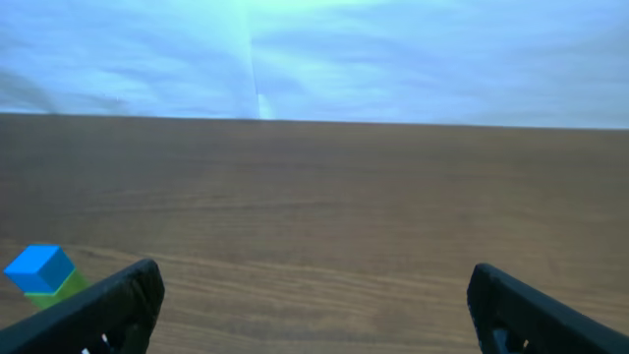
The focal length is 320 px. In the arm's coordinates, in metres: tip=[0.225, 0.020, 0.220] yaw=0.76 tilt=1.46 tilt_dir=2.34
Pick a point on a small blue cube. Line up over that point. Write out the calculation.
Small blue cube: at (40, 269)
Where the gripper would land: below the image
Offset right in the image: about -0.213 m
Offset up in the image: about 0.091 m
Image right, in the arm's axes = (cos(yaw), sin(yaw)) = (cos(0.76), sin(0.76)) = (0.725, 0.689)
Image up, in the arm's axes = (-sin(yaw), cos(yaw)) = (-0.689, 0.725)
Move = offset right * image right + offset up * image up = -0.213 * (0.725, 0.689) + 0.091 * (-0.689, 0.725) = (-0.217, -0.081) m
Goal = tip + move = (0.225, 0.020) + (-0.217, -0.081) = (0.008, -0.061) m
Distance to move = sqrt((-0.217)^2 + (-0.081)^2) = 0.232 m
Already lined up (within 0.02 m)? 0.232 >= 0.02, so no
